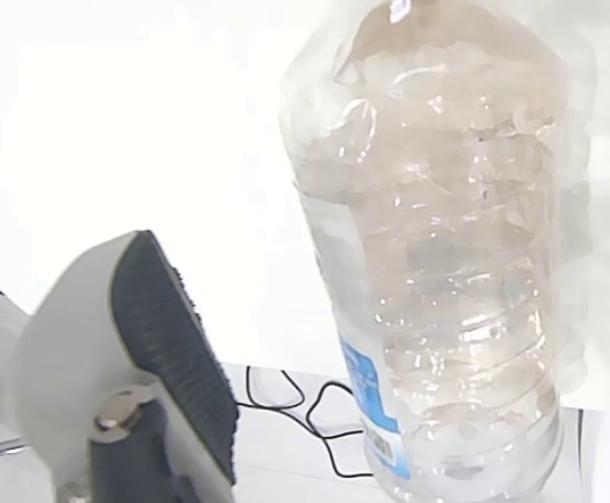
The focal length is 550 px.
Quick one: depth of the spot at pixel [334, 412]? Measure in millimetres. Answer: roughly 1264 millimetres
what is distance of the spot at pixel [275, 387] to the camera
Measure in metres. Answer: roughly 1.30 metres
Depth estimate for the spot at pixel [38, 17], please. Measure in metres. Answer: roughly 0.21 metres
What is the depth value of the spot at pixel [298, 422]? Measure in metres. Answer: roughly 1.33 metres
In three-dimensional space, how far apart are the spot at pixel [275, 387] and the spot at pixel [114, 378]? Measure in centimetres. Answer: roughly 124 centimetres
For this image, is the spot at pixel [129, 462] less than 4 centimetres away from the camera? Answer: no
